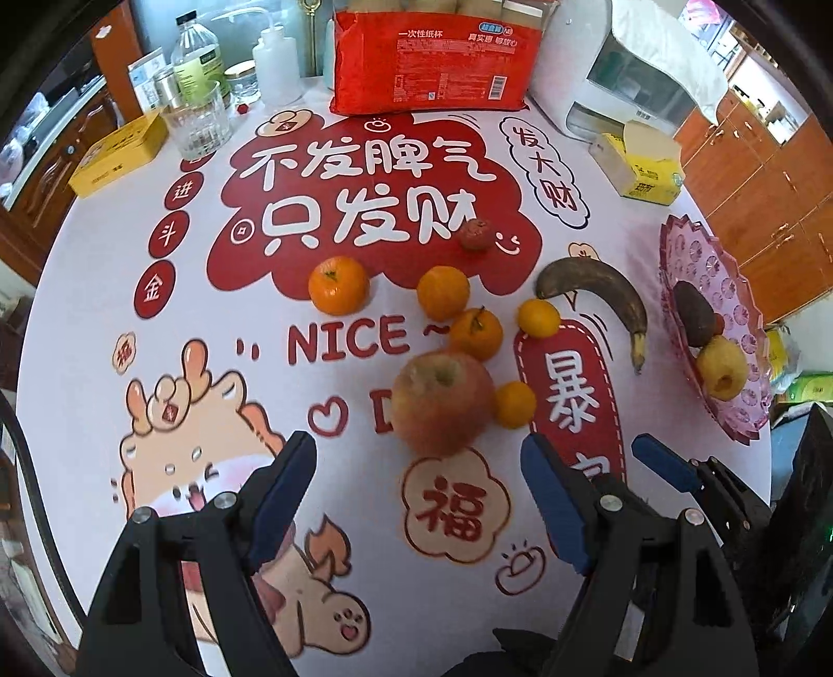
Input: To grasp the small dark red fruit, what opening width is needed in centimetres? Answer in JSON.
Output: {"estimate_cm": 3.2}
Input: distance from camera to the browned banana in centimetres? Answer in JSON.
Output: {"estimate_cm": 26.7}
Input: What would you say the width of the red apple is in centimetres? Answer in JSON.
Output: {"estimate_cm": 6.4}
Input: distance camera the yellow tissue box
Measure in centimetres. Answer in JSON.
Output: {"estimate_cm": 30.3}
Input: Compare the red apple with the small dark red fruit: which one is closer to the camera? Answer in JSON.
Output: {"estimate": "red apple"}
